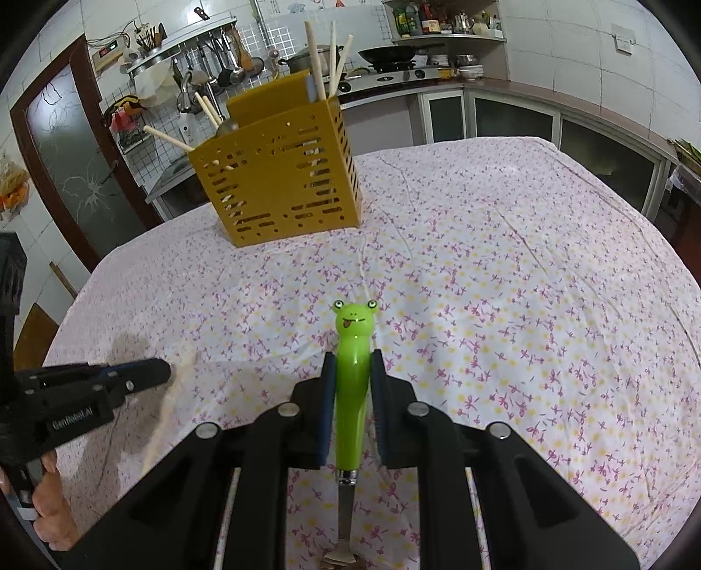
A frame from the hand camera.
Q1. How far is the spot at [380, 179] from where the picture was taken (m)? Reply in plain English.
A1. The camera sees the spot at [380, 179] at a depth of 0.323 m.

Q2. Say which is nearer to the lens: the spot at [363, 56] or the spot at [214, 313]. Reply in plain English.
A2. The nearer to the camera, of the spot at [363, 56] and the spot at [214, 313], is the spot at [214, 313].

Q3. From the camera's point of view, is the spot at [499, 169] more than 0.6 m away? Return a boolean.
A3. false

Q4. Estimate the camera's range to the spot at [522, 148]. Report lengths in m. Reply in plain English.
A4. The spot at [522, 148] appears at a camera distance of 0.328 m.

Q5. The spot at [384, 427] is it farther from camera than the spot at [311, 253]? Return a boolean.
A5. false

